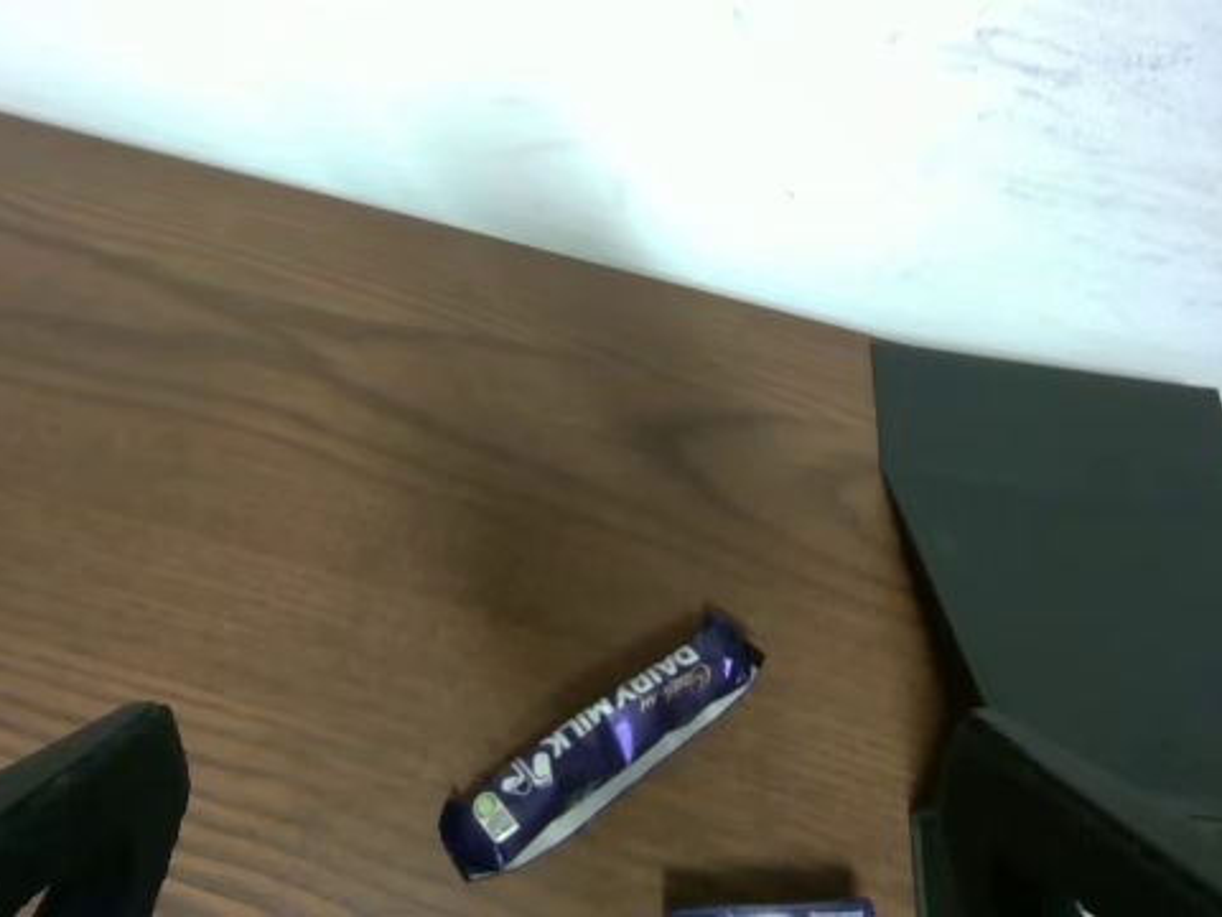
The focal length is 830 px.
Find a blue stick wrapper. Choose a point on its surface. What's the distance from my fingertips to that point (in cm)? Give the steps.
Where the fingertips would meet: at (548, 752), depth ~ 9.5 cm
Blue stick wrapper: at (558, 785), depth ~ 31.3 cm
Forward = object depth - fingertip depth = 31.3 - 9.5 = 21.8 cm
Right of the fingertips ~ 0.2 cm
Down from the fingertips ~ 9.0 cm
Distance = sqrt(forward**2 + right**2 + down**2) = sqrt(21.8**2 + 0.2**2 + 9.0**2) = 23.6 cm
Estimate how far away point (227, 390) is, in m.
0.41
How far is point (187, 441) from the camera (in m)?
0.39
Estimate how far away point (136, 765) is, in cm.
8.7
